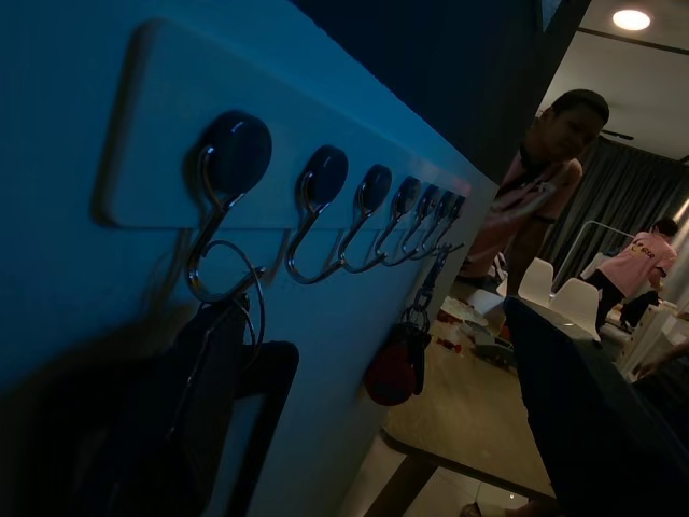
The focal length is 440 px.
distance camera to the surface at (236,55): 8 cm.
the surface at (79,35) distance from viewpoint: 6 cm.
Distance (the surface at (97,141), the surface at (293,89)): 4 cm.
real distance the surface at (28,204) to the surface at (79,35): 3 cm.
range to the surface at (97,141): 7 cm.
point-to-point distance the surface at (236,55)–the surface at (40,226): 4 cm.
the surface at (149,91) distance from viewpoint: 7 cm.
